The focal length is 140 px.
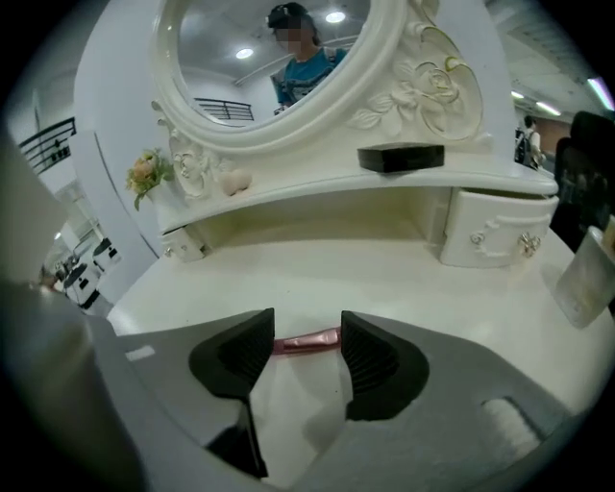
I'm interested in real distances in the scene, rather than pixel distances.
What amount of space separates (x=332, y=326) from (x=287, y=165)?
243mm

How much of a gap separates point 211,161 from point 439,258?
0.429 metres

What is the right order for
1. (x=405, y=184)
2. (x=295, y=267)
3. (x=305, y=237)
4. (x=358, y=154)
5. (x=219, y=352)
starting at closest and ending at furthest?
(x=219, y=352)
(x=405, y=184)
(x=358, y=154)
(x=295, y=267)
(x=305, y=237)

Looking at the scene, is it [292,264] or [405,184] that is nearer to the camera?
[405,184]

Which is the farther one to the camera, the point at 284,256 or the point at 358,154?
the point at 284,256

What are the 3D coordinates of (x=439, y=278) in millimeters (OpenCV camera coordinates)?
(127, 34, 108)

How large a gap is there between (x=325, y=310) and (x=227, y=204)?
0.592ft

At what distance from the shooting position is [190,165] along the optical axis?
0.862 feet

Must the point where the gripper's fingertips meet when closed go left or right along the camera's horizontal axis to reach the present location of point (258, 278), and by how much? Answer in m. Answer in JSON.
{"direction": "left", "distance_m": 0.054}

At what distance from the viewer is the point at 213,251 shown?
0.911 ft

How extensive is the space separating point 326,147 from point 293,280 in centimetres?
19.8

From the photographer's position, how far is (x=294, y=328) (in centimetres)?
11.4

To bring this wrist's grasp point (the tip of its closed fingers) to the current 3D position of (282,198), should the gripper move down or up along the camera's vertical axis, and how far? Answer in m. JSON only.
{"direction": "up", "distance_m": 0.101}

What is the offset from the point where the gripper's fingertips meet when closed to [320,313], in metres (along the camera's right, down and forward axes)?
(0.019, 0.009, 0.013)

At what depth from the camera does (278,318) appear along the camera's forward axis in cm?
12.5

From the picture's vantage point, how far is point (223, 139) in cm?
21.6

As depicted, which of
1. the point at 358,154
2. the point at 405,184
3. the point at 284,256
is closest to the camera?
the point at 405,184

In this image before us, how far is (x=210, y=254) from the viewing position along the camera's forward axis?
0.272m

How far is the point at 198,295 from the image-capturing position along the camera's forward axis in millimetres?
177

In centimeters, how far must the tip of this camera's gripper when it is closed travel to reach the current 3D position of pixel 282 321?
2.9

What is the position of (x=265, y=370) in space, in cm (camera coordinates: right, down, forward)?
(-3.1, 9.8, 8.8)

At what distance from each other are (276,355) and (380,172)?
0.171 metres

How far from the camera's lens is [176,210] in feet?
1.190

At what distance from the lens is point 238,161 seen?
251 millimetres

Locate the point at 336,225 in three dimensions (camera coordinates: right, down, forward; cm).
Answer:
(4.9, -2.9, 23.3)

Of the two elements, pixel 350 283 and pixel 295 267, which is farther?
pixel 295 267

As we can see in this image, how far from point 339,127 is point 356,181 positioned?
0.130 meters
